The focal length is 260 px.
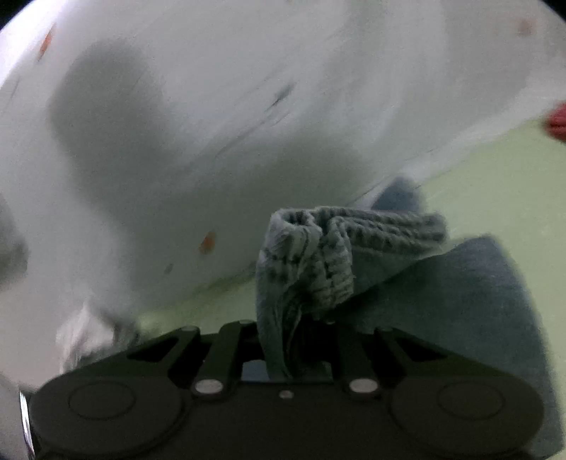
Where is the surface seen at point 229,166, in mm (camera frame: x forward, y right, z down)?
(377, -87, -116)

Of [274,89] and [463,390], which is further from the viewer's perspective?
[274,89]

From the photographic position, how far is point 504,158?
31.9 cm

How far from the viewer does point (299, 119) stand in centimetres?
35.3

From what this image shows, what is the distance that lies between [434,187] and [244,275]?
0.413m

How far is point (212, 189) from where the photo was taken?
1.304 ft

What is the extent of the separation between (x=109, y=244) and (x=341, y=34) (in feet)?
1.901

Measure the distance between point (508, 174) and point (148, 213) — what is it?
0.609m

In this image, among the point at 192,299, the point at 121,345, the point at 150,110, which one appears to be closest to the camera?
the point at 150,110

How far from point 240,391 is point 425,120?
0.476 meters

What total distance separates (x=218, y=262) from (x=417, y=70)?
512 mm

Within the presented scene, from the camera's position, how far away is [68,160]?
0.321 m

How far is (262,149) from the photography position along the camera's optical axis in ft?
1.208

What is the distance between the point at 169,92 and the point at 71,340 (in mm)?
737

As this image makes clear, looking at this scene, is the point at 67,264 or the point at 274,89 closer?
the point at 274,89

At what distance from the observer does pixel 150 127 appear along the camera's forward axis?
1.045ft

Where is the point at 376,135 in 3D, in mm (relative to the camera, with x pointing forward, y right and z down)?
(384, 145, -176)

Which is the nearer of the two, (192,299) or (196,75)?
(196,75)

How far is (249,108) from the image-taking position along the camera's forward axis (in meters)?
0.328

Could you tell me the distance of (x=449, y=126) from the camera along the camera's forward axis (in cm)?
38.2

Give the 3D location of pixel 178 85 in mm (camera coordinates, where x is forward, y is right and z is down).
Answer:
(288, -148, -216)

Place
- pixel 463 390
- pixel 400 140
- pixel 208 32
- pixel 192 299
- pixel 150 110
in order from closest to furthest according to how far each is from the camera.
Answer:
pixel 463 390, pixel 208 32, pixel 150 110, pixel 400 140, pixel 192 299

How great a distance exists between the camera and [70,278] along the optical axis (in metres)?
0.557
